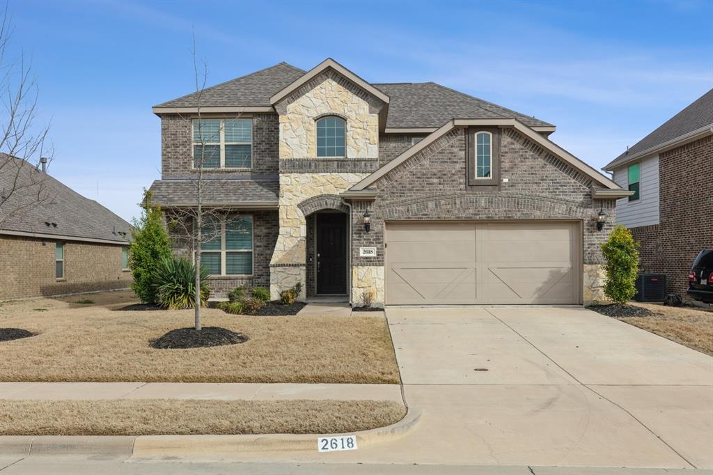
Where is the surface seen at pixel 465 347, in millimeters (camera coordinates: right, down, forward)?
(2088, 2115, 10383)

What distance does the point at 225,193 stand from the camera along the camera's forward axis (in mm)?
17031

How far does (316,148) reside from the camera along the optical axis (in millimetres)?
16719

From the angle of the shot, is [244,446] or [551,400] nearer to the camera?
[244,446]

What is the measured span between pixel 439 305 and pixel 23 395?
10.2 m

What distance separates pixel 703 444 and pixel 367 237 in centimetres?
988

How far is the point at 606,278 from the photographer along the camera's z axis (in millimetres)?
14383

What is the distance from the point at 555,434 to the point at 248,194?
12.8m

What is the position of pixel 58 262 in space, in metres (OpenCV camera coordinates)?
(-12.69, 1.05, 23.05)

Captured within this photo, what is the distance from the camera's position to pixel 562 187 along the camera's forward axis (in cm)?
1488

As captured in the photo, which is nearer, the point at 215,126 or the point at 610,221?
the point at 610,221

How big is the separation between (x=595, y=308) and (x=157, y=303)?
12.1 m

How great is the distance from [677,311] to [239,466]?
13099mm

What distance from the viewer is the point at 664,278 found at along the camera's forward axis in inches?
704

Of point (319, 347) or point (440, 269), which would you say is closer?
point (319, 347)

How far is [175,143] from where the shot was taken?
712 inches

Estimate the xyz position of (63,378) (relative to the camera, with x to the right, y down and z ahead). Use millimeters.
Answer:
(-4466, 2151, 8266)

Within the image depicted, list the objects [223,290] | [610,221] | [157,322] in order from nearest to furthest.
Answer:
1. [157,322]
2. [610,221]
3. [223,290]

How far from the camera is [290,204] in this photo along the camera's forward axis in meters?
16.6

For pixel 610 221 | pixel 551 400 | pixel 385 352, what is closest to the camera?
pixel 551 400

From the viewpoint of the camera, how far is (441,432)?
238 inches

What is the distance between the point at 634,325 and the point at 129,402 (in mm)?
10687

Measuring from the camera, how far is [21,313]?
626 inches
